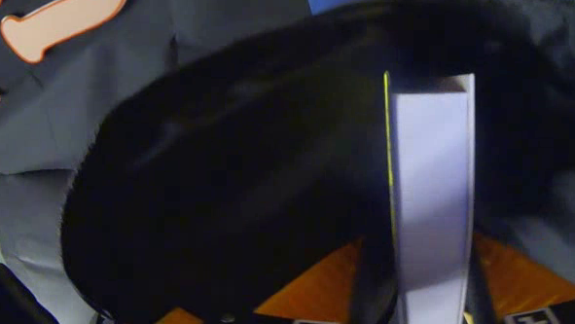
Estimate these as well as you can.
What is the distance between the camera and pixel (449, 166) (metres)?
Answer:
About 0.087 m
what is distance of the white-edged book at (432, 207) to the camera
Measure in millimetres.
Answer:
About 96 mm
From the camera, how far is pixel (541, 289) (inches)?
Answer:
About 2.7 in
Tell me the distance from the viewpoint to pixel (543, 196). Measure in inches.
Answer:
About 6.6 in
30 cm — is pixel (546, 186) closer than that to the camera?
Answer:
Yes
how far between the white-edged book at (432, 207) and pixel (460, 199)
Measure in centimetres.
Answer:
About 1.0 cm
